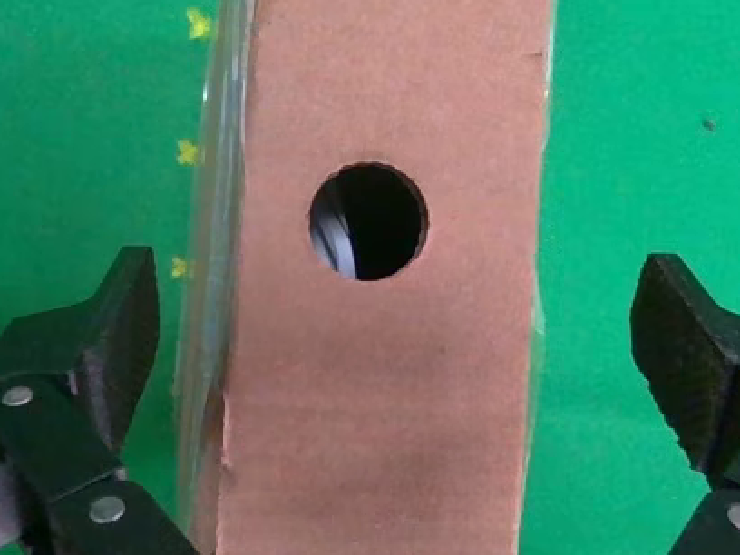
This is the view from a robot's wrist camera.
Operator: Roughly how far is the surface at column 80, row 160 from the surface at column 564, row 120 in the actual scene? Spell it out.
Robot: two hundred forty-five millimetres
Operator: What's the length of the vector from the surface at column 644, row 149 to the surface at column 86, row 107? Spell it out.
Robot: two hundred eighty-seven millimetres
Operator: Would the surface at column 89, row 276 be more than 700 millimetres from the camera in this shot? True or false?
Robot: false
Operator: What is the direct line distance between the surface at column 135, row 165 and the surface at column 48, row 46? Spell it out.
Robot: seventy millimetres
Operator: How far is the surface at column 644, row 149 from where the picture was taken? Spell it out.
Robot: four hundred twenty-two millimetres
